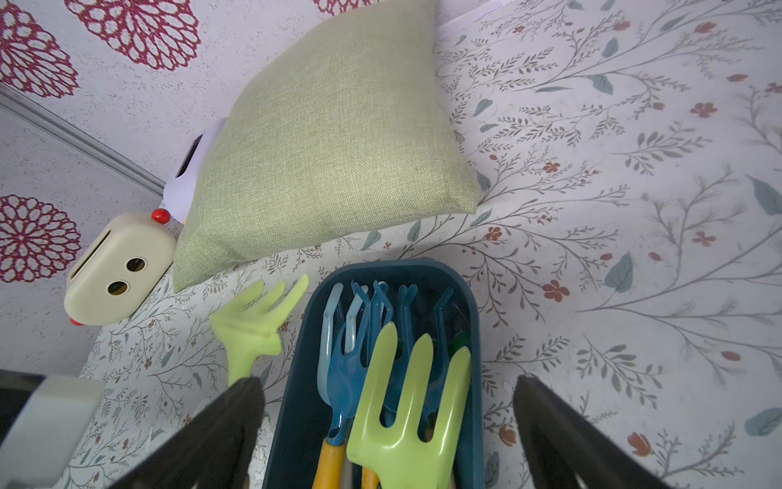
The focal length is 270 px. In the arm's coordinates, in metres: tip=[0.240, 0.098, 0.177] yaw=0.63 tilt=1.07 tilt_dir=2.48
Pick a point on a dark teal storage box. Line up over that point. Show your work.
Dark teal storage box: at (305, 413)
Spot straight below the gripper: (467, 405)
Error right in the picture ≈ -0.147 m
Error up in the picture ≈ -0.005 m
Picture right, in the arm's axes = (cos(yaw), sin(yaw)) = (cos(0.63), sin(0.63)) = (0.808, 0.589)
Picture up, in the arm's axes = (-sin(yaw), cos(yaw)) = (-0.589, 0.808)
Move = error right × picture right + error up × picture up = -0.147 × (0.808, 0.589) + (-0.005) × (-0.589, 0.808) = (-0.116, -0.091) m
New position = tip + move = (0.240, 0.098) + (-0.116, -0.091) = (0.124, 0.007) m
Length of the move = √((-0.116)² + (-0.091)²) = 0.147 m
Lined up before the move (within 0.02 m)? 0.147 ≥ 0.02, so no
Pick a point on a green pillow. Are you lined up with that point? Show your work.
Green pillow: at (335, 157)
Spot straight below the gripper: (467, 405)
Error right in the picture ≈ -0.089 m
Error up in the picture ≈ 0.201 m
Picture right, in the arm's axes = (cos(yaw), sin(yaw)) = (cos(0.63), sin(0.63)) = (0.808, 0.589)
Picture up, in the arm's axes = (-sin(yaw), cos(yaw)) = (-0.589, 0.808)
Move = error right × picture right + error up × picture up = -0.089 × (0.808, 0.589) + 0.201 × (-0.589, 0.808) = (-0.190, 0.110) m
New position = tip + move = (0.240, 0.098) + (-0.190, 0.110) = (0.050, 0.208) m
Length of the move = √((-0.190)² + 0.110²) = 0.220 m
Lined up (within 0.02 m)? 0.220 ≥ 0.02, so no
